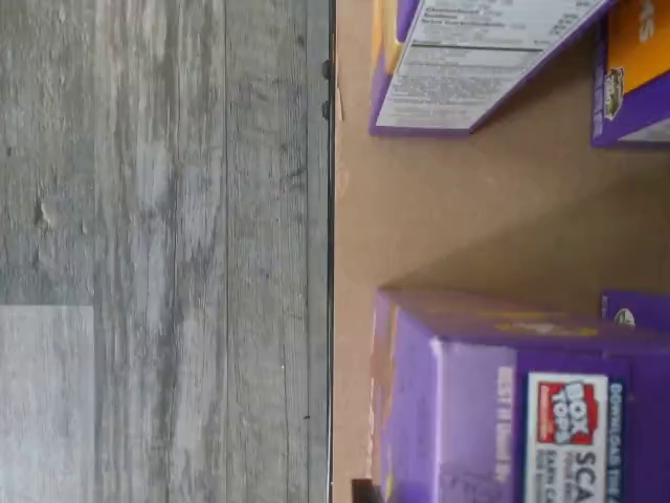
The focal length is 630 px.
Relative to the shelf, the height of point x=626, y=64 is 1.5 inches.
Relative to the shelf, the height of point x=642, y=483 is 7.9 inches.
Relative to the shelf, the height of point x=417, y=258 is 0.0 inches.
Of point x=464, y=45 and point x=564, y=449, point x=564, y=449 is higher.
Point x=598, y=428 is 7.9 inches above the shelf.
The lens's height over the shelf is 12.0 inches.
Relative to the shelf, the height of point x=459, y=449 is 7.7 inches.
